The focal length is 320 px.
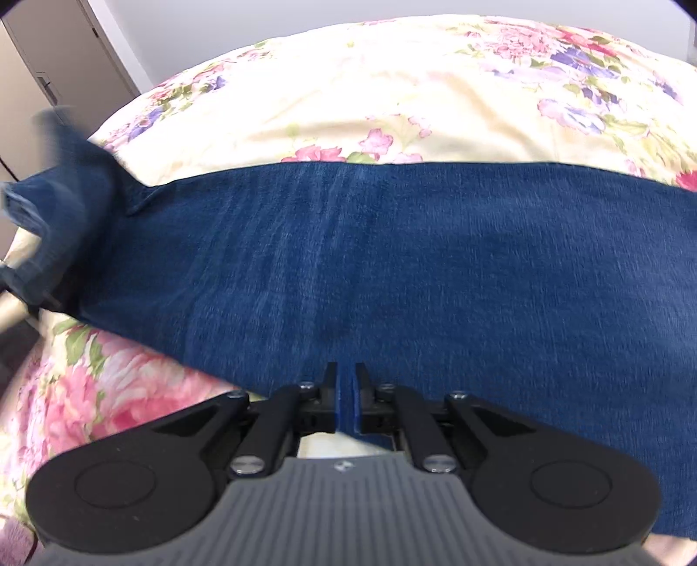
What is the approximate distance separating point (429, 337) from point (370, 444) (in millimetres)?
60

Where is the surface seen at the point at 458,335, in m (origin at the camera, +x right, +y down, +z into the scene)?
(0.055, 0.021, 0.152)

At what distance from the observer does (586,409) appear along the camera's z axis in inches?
4.41

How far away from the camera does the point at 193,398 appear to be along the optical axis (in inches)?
6.68

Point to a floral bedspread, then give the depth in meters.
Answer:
[370, 96], 0.297 meters

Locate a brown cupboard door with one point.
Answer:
(61,57)

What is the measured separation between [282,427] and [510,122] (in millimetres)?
277

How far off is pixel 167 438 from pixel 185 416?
15mm

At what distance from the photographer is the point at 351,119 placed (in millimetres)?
274

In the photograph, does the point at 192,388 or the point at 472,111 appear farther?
the point at 472,111

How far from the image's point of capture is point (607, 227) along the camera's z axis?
158mm

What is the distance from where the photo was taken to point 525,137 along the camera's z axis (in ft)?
0.694

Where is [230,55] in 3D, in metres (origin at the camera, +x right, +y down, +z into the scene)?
(-0.288, -0.592, 0.622)

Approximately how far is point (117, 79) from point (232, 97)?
257.3 centimetres

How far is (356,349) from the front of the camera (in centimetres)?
16.3

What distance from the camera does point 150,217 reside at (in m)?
0.261

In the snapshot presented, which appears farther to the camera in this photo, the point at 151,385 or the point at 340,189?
the point at 340,189

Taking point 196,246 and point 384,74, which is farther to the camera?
point 384,74

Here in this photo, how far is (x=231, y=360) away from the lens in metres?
0.177
